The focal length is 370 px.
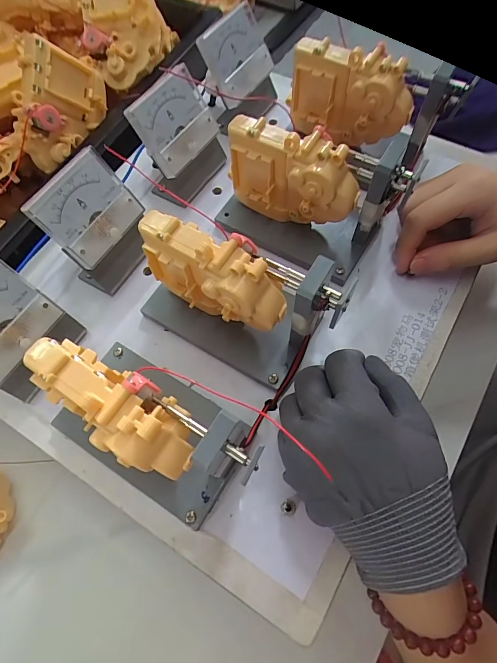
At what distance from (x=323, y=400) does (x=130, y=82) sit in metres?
0.351

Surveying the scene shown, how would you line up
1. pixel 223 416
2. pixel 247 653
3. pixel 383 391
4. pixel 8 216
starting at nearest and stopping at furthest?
pixel 223 416 → pixel 383 391 → pixel 247 653 → pixel 8 216

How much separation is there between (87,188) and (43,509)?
252 mm

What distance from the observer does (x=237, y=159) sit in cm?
26.8

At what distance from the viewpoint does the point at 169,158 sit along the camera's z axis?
29.3 centimetres

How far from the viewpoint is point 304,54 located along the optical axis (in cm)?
28.4

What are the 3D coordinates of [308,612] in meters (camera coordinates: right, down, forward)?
(0.034, 0.157, 0.210)

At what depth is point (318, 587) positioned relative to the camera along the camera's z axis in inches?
8.45

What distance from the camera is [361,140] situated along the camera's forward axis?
0.320m

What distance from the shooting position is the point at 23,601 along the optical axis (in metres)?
0.273

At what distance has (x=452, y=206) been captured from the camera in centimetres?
25.5

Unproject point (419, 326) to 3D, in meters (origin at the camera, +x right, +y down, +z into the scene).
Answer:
(0.126, -0.004, 0.275)

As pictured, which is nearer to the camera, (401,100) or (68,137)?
(401,100)

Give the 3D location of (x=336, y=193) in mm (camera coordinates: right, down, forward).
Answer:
(58, -91, 247)

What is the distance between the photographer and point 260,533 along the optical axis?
0.228 metres

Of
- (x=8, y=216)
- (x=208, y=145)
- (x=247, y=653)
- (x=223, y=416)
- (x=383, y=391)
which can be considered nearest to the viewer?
(x=223, y=416)

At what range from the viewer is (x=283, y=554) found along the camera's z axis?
22.3 cm

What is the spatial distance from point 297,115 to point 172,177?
122 millimetres

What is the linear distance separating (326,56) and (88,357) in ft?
0.907

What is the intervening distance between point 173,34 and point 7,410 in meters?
0.420

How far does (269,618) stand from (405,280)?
243mm

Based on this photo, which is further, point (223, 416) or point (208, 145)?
point (208, 145)
